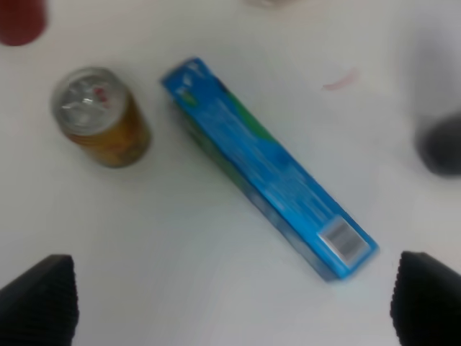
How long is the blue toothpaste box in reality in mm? 228
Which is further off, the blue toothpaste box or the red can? red can
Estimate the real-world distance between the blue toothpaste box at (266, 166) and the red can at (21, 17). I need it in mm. 286
